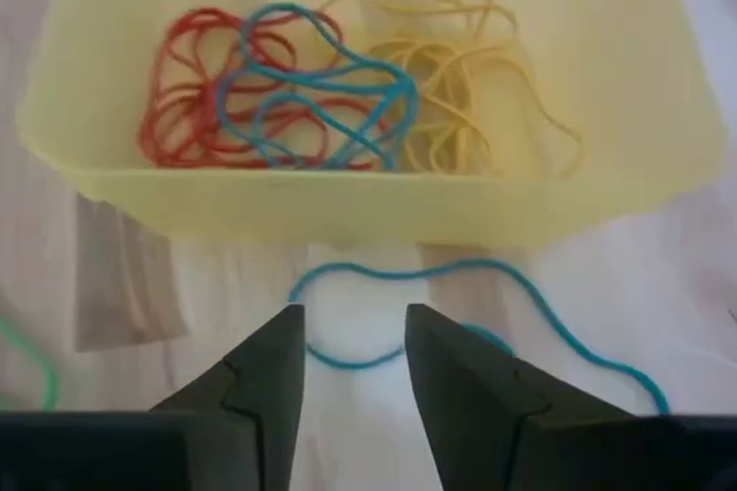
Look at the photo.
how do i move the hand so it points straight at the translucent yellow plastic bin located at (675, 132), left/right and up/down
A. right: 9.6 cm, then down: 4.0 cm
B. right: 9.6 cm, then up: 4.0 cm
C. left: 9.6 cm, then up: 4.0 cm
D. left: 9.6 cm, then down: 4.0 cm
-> B
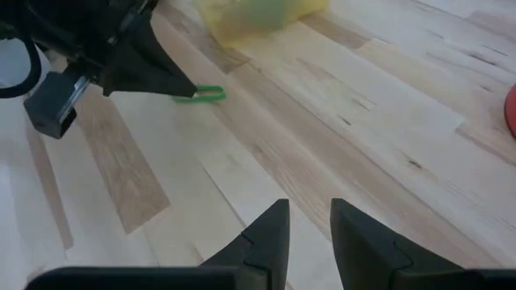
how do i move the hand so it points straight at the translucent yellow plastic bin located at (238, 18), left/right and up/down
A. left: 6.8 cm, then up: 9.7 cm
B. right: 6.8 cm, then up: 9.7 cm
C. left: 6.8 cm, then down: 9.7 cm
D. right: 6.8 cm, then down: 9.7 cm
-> A
